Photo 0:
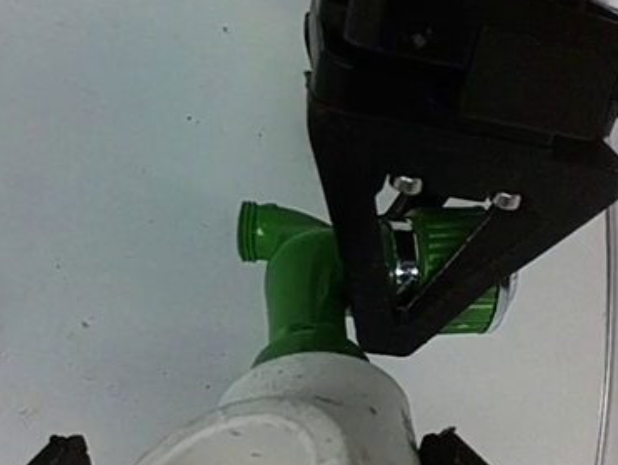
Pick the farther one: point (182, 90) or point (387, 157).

point (182, 90)

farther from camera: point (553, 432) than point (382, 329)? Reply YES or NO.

YES.

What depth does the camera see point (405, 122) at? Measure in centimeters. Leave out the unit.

9.8

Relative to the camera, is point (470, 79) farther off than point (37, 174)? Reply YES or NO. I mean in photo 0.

NO.

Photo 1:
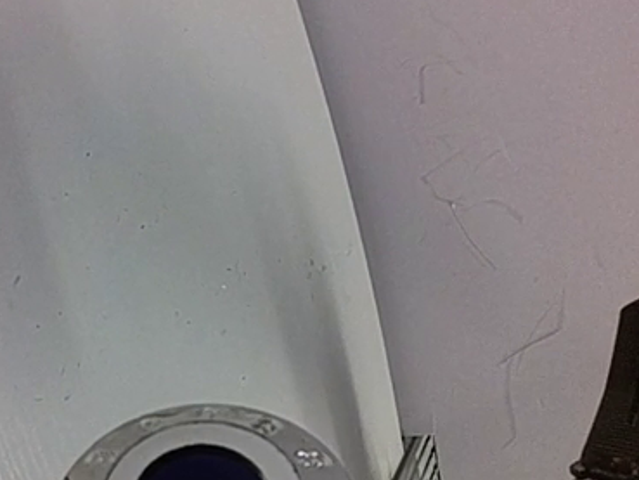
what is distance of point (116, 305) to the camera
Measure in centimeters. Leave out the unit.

30.7

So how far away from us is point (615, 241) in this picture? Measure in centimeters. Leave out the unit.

63.7

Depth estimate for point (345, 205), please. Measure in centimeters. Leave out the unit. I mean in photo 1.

67.1

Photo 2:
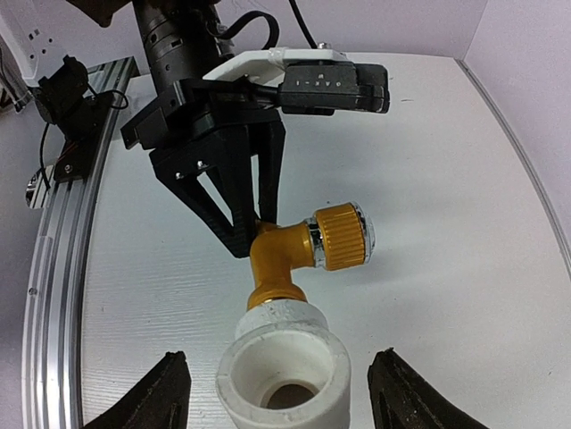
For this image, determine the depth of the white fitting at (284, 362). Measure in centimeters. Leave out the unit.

8.5

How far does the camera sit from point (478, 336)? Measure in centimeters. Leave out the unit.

29.9

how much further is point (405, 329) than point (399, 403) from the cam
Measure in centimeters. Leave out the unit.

24.6

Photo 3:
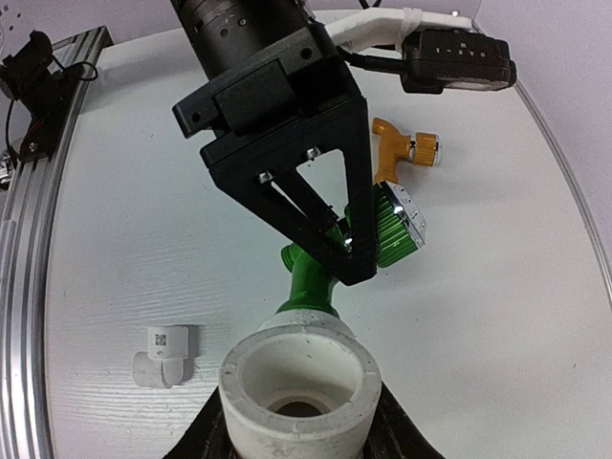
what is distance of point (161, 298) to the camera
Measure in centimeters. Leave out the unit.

30.7

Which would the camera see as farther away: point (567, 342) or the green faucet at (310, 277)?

point (567, 342)

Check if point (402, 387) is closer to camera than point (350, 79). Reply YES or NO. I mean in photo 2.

YES.

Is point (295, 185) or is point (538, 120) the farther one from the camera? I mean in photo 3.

point (538, 120)

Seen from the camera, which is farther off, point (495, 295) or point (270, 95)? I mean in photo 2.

point (495, 295)

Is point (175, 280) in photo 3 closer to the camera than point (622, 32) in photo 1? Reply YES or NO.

YES.

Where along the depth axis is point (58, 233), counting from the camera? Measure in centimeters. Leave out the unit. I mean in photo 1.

27.5

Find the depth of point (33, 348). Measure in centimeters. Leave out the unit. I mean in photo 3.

27.2

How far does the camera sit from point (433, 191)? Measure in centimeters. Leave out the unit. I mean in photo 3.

35.4

